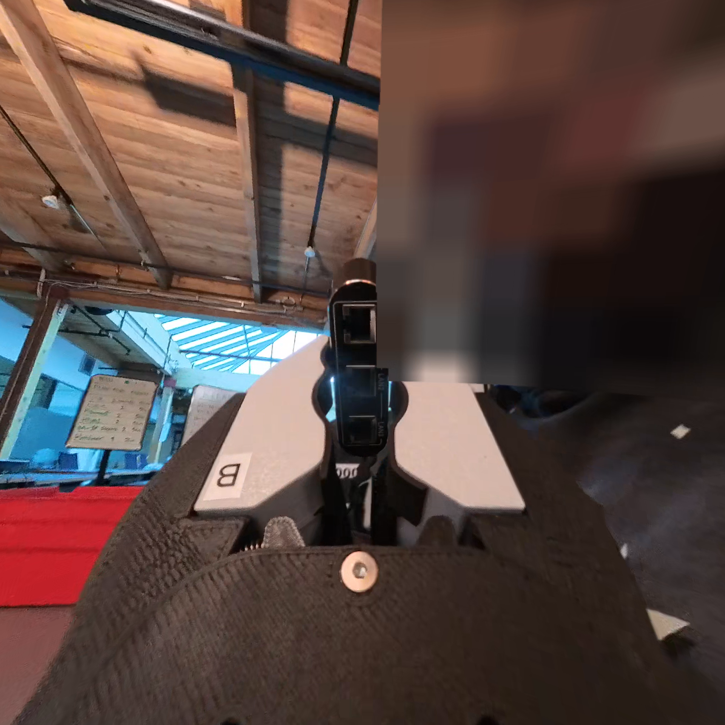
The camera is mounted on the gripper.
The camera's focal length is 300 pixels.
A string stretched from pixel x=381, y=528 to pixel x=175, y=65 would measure 3.14 m.
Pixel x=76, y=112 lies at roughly 2.24 m from the camera.
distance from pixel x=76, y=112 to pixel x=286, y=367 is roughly 3.50 m
